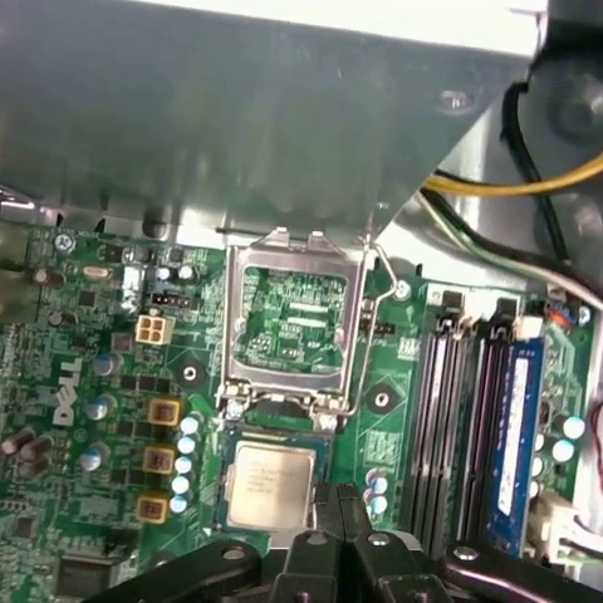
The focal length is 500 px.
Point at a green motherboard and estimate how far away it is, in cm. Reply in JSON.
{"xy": [72, 364], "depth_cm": 19.3}
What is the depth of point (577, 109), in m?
0.211
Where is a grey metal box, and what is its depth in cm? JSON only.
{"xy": [222, 113], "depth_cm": 8.4}
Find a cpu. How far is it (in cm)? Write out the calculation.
Position in the image: (270, 484)
Edge pixels: (265, 529), (273, 444)
Span in pixels = sqrt((273 - 265)**2 + (529 - 444)**2) = 85 px
True span ~ 3.3 cm
Depth = focal length * true span / span in pixels = 500 * 3.3 / 85 = 19.4 cm
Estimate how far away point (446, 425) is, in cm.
18.9
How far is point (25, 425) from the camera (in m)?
0.192
